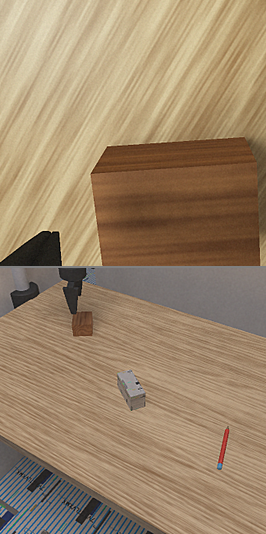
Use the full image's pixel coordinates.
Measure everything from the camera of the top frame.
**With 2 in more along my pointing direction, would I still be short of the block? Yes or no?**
no

